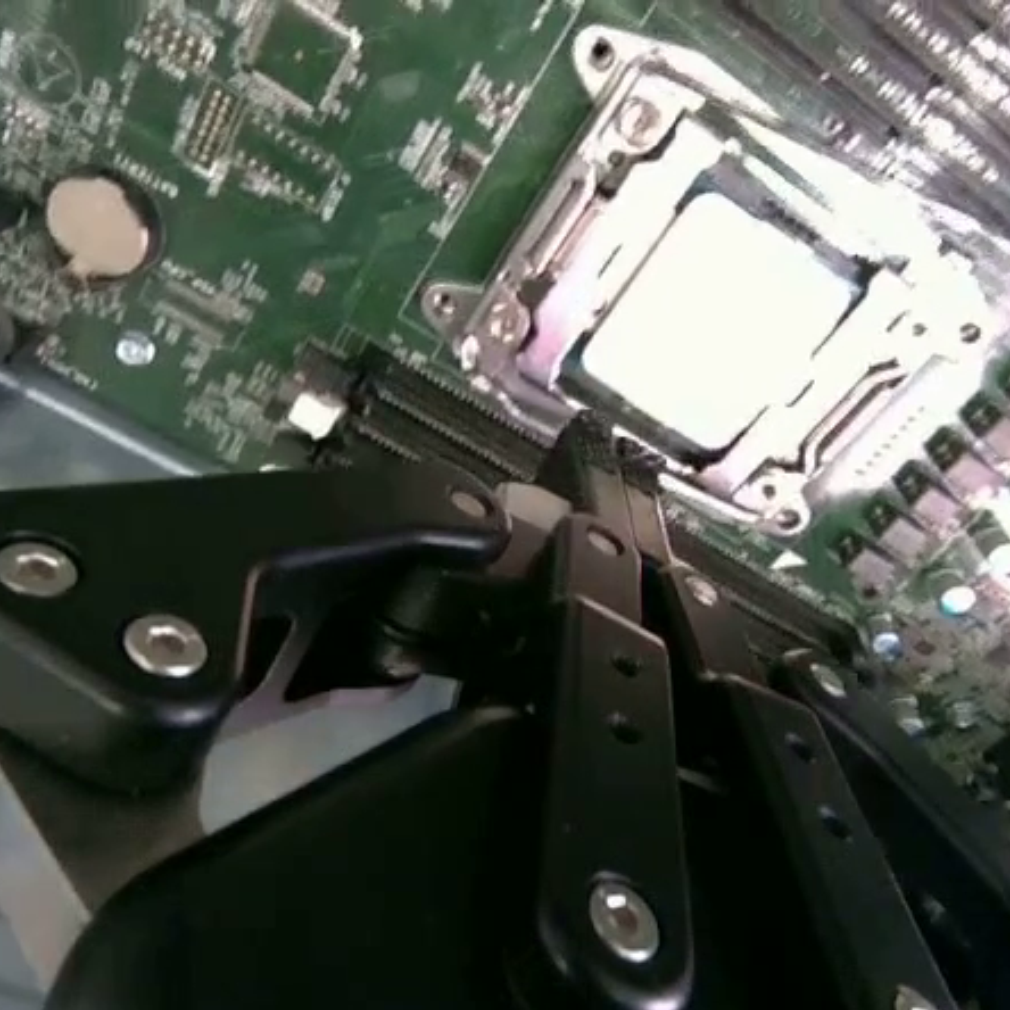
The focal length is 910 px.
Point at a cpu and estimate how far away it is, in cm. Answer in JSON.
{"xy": [726, 319], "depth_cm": 17.9}
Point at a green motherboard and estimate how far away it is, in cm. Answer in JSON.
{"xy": [258, 139], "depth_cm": 17.2}
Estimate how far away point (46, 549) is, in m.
0.07
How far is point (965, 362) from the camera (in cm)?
18.9
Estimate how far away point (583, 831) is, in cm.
6.8
